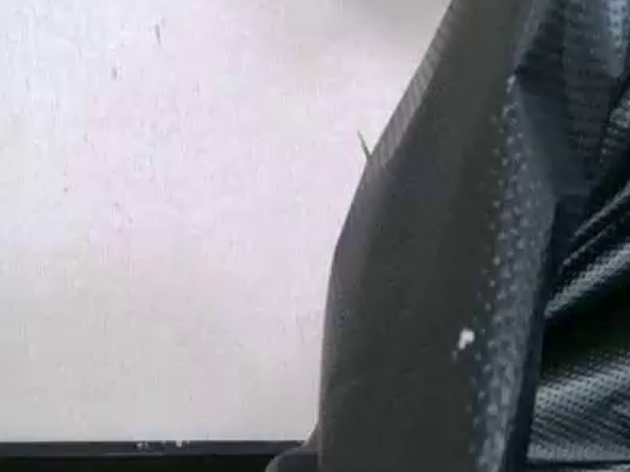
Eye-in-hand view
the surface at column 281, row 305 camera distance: 21 in
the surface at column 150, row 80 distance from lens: 18 in
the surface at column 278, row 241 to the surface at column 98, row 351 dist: 5 in
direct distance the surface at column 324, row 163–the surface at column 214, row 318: 4 in
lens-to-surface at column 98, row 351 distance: 21 in
